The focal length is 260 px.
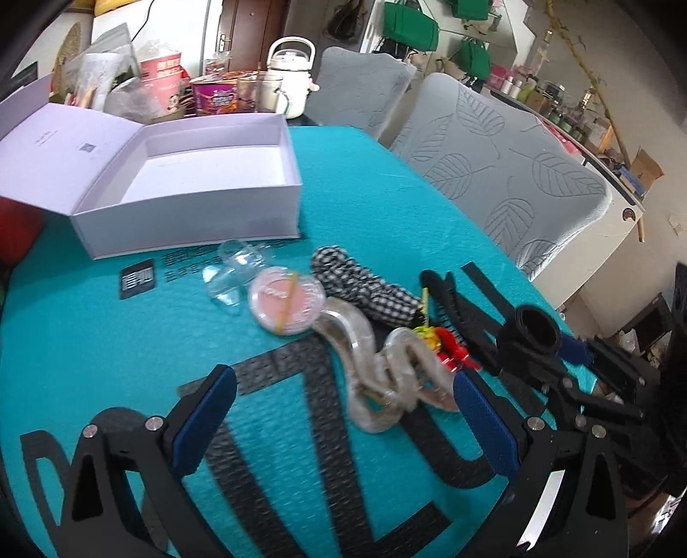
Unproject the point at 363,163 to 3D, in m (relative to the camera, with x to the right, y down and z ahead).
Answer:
(0.032, -0.190, 0.362)

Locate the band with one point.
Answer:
(535, 326)

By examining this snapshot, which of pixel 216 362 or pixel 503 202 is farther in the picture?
pixel 503 202

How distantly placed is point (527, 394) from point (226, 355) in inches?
10.00

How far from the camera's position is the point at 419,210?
316 mm

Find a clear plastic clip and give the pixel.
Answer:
(234, 275)

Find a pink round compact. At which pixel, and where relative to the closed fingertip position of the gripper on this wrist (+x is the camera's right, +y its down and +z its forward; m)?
(286, 299), offset (-0.039, -0.028, 0.053)

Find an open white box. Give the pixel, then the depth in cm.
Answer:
(189,218), 18.9 cm

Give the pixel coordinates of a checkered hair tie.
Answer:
[360, 287]

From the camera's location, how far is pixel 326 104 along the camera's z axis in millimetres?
724

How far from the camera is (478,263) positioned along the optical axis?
0.277 m

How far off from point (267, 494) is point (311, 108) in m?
1.018

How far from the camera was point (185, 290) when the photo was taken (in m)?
0.184

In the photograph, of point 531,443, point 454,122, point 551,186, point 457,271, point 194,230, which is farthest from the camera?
point 454,122

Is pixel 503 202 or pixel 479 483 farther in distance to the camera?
pixel 503 202

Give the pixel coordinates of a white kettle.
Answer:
[287,77]

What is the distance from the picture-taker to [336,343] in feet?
0.582

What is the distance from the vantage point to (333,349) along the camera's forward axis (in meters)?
0.182

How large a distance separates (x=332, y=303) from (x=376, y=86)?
0.718m

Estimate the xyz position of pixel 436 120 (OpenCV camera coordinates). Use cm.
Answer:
(19.3, -34.8, 43.2)

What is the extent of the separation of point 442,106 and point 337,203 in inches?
14.56

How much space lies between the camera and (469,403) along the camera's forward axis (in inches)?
3.54

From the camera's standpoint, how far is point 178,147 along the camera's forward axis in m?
0.297
